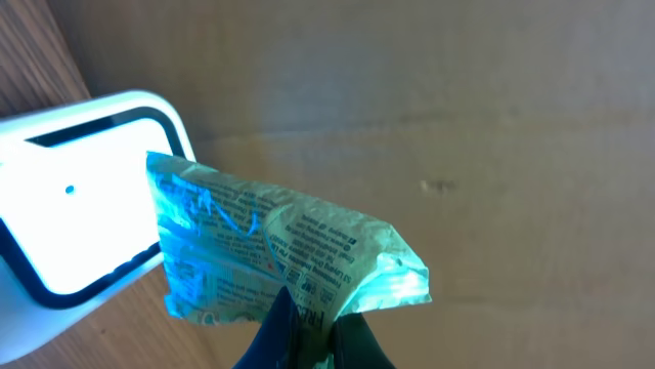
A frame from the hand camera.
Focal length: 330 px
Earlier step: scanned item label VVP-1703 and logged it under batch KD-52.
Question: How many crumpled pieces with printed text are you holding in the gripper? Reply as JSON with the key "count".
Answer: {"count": 1}

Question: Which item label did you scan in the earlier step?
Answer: VVP-1703

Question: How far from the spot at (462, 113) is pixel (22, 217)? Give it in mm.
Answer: 204 mm

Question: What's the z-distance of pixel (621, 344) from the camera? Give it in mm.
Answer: 225 mm

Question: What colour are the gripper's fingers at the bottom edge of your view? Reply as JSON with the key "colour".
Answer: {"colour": "black"}

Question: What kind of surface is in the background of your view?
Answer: A brown, wood-like surface

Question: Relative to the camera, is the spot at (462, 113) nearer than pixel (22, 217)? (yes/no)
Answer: No

